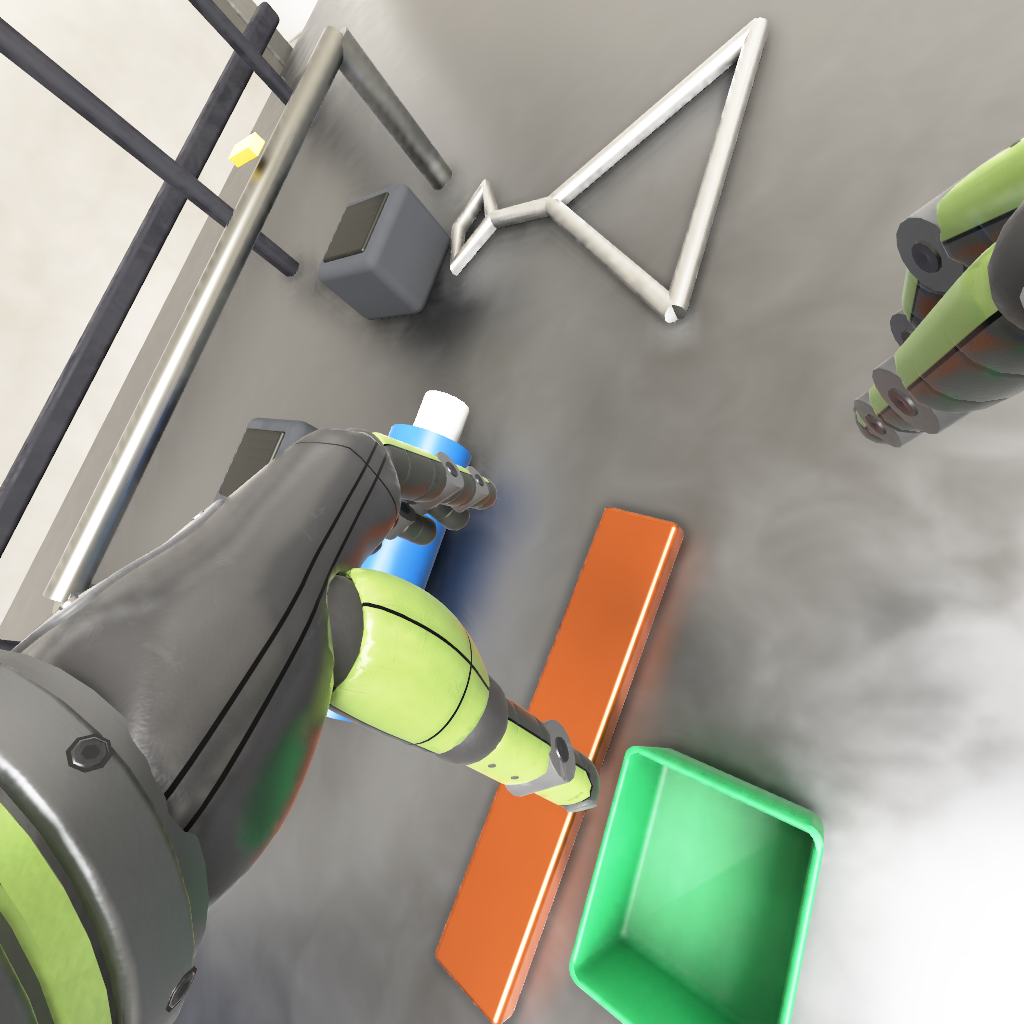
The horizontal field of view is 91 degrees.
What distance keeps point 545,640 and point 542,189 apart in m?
0.43

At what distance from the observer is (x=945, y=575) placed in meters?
0.23

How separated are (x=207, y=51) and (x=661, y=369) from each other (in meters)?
4.20

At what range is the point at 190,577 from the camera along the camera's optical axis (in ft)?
0.25

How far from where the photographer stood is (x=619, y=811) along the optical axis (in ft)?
0.76

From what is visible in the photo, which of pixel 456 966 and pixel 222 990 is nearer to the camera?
pixel 456 966

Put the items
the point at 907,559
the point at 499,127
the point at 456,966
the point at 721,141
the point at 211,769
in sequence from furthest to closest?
the point at 499,127 > the point at 721,141 > the point at 456,966 > the point at 907,559 > the point at 211,769

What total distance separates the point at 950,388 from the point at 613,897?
0.857 feet

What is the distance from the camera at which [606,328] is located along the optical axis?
391 mm

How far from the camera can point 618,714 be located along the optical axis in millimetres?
284

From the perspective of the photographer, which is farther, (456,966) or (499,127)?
(499,127)

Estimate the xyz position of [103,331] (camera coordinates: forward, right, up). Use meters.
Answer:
(0.923, -0.750, 0.331)

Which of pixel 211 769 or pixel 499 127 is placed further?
pixel 499 127

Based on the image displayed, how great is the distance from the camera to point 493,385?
0.44m

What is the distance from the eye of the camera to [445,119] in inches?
25.96

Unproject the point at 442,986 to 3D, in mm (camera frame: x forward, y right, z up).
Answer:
(293, -40, -276)

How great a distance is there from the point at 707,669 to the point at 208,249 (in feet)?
4.10

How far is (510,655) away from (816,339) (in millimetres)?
274

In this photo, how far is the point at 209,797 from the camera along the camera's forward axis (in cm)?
6.2

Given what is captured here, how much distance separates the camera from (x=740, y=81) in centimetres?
38.0

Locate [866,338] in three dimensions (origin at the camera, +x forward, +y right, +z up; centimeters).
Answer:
(28.5, 20.1, 9.8)

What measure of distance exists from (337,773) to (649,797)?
0.821 feet

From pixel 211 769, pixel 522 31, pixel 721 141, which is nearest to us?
pixel 211 769
